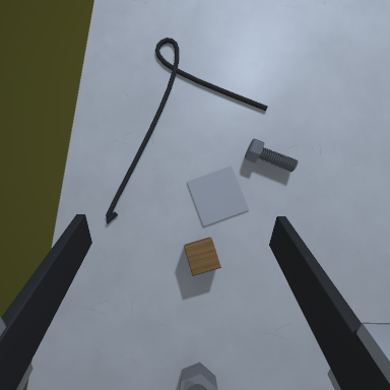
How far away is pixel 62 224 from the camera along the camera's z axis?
26.8 centimetres

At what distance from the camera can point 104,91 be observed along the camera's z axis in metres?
0.293

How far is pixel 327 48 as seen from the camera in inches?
12.12

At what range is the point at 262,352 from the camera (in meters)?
0.255

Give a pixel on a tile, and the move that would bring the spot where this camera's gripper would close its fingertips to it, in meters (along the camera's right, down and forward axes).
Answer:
(217, 195), offset (0.035, -0.018, 0.154)

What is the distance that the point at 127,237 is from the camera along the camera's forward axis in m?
0.268

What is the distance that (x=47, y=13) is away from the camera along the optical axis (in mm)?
995

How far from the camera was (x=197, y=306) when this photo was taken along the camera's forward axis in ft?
0.852

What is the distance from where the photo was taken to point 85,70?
0.973 feet

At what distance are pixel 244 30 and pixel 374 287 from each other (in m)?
0.359

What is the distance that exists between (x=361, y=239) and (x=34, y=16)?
1500 mm

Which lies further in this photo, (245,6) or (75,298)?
(245,6)

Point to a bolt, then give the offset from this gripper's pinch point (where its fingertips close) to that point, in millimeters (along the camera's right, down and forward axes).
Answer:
(269,156), offset (95, -63, 147)

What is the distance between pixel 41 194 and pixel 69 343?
2.704 ft

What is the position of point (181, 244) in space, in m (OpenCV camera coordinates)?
(-0.018, 0.060, 0.269)

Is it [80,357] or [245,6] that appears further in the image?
[245,6]

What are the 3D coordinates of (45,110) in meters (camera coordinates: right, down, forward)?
(-0.670, -0.377, 0.931)

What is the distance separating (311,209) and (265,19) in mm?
263

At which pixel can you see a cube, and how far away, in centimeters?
(201,256), 23.6 centimeters
